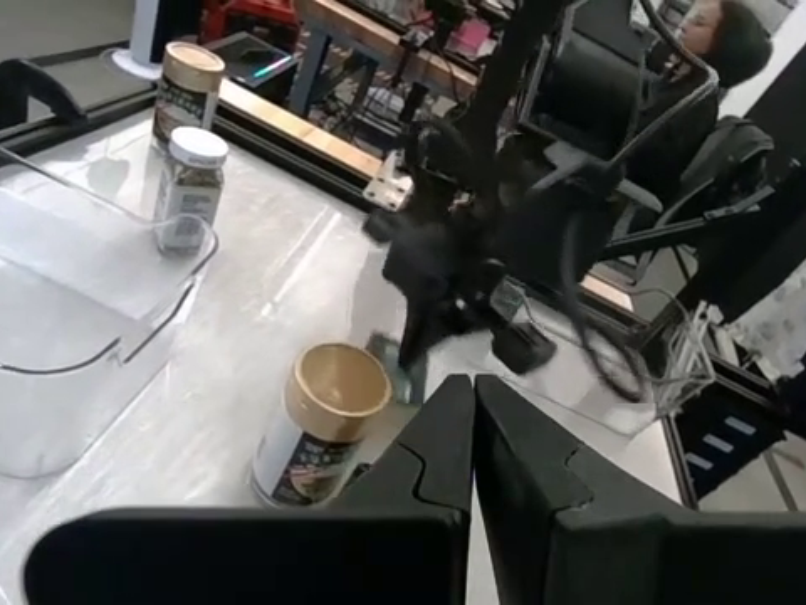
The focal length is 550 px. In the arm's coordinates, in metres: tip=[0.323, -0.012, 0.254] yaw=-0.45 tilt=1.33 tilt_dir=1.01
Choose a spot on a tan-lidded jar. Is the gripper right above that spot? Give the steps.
Tan-lidded jar: pixel (326, 420)
Going straight down, the gripper lands: below the image
Error right in the image ~ -0.001 m
Error up in the image ~ 0.131 m
Image right, in the arm's axes = (cos(yaw), sin(yaw)) = (cos(-0.45), sin(-0.45)) = (0.900, -0.435)
Image up, in the arm's axes = (-sin(yaw), cos(yaw)) = (0.435, 0.900)
Move = error right * image right + error up * image up = -0.001 * (0.900, -0.435) + 0.131 * (0.435, 0.900) = (0.056, 0.118) m
Target = tip + move = (0.323, -0.012) + (0.056, 0.118) = (0.379, 0.106) m
Length of the move = sqrt(0.056**2 + 0.118**2) = 0.131 m
Lined up (within 0.02 m)? 0.131 >= 0.02, so no
